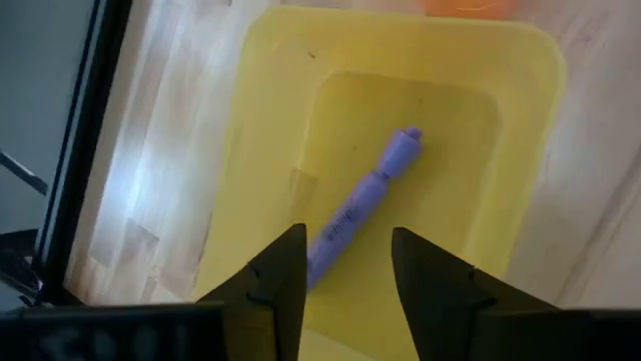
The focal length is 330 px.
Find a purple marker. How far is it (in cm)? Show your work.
Pixel: (366, 196)
Edge pixels: (347, 197), (370, 214)
Apparent span = √((370 - 347)² + (214 - 197)²) = 29 px
True span ≈ 1.5 cm
Distance from the camera = focal length × true span / apparent span = 330 × 1.5 / 29 = 17.1 cm
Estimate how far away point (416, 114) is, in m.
0.175
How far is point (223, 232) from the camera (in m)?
0.197
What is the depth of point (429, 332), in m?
0.078
